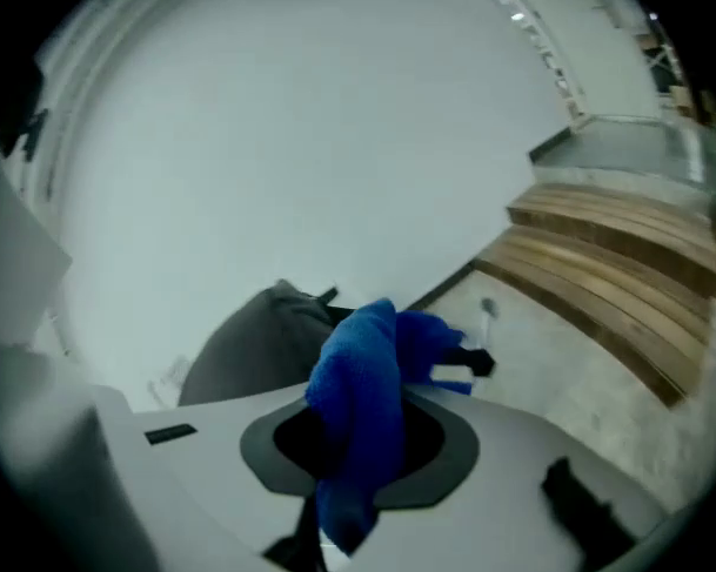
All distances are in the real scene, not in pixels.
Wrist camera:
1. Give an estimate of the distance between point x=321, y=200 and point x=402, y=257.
A straight line from point x=321, y=200 to point x=402, y=257 would be 42.3 centimetres long.
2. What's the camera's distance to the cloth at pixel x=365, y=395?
The distance between the lens and the cloth at pixel x=365, y=395 is 6.8 centimetres.
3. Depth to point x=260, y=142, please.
The estimated depth of point x=260, y=142 from the camera is 51.8 centimetres.
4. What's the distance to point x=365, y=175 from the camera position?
In camera coordinates, point x=365, y=175 has a depth of 62.2 centimetres.
